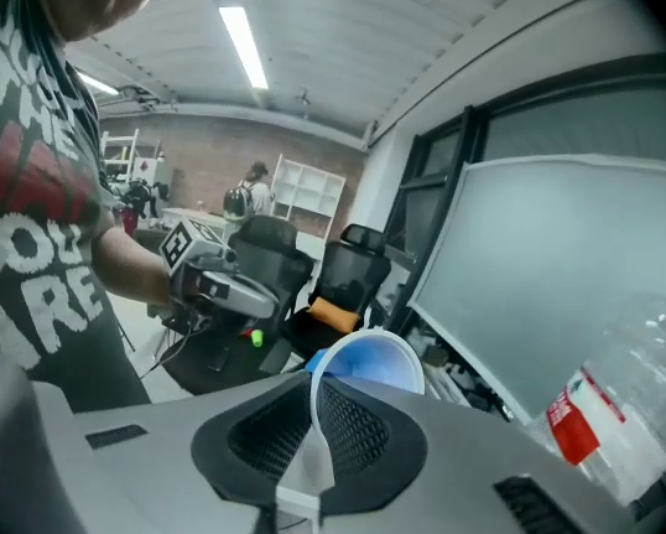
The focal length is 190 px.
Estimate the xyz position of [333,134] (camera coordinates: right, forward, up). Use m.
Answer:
(0.036, 2.750, 2.156)

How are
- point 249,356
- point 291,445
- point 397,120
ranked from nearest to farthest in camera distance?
point 291,445 < point 249,356 < point 397,120

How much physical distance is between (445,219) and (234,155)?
10.695ft

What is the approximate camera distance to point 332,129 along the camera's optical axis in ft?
8.741

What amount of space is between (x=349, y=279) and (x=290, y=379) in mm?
1366

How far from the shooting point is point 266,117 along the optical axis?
8.332 ft

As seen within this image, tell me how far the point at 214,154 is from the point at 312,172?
5.782 feet

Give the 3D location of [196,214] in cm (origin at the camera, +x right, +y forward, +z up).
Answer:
(-229.6, 270.0, 92.2)

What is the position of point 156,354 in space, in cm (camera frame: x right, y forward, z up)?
(-128.0, 95.3, -62.5)

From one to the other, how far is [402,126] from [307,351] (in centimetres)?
269.4

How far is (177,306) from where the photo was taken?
0.689 ft

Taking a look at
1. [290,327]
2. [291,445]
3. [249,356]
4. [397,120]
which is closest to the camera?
[291,445]

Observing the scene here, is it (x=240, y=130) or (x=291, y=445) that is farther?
(x=240, y=130)

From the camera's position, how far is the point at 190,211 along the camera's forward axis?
2.763m

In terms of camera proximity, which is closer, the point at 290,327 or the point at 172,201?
the point at 290,327

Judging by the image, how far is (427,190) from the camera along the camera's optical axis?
1.825 m

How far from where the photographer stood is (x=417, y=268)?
5.013ft

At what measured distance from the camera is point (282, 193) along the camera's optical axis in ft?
9.604

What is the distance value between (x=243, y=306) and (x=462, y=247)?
1464mm

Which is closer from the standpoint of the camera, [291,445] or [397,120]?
[291,445]

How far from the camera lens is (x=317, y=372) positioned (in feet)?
0.311

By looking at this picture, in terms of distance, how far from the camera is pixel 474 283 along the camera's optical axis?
41.42 inches

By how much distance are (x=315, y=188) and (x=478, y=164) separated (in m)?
2.332
